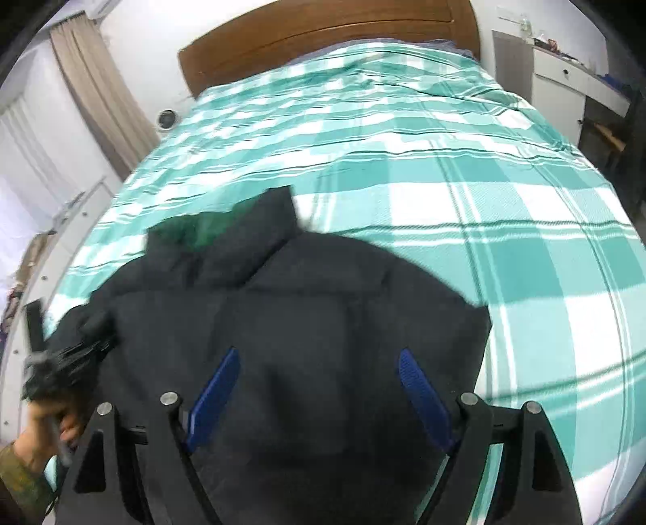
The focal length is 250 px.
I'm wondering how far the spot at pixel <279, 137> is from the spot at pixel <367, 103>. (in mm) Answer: Close to 279 mm.
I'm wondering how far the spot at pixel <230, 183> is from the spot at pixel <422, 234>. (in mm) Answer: Close to 354 mm.
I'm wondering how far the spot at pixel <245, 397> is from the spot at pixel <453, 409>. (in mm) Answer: Close to 134 mm.
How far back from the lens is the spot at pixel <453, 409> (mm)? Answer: The depth is 64 mm.
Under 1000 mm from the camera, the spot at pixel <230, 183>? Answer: yes
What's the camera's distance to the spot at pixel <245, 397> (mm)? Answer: The depth is 152 mm.
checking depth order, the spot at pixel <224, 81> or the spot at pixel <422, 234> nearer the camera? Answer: The spot at pixel <422, 234> is the nearer one.
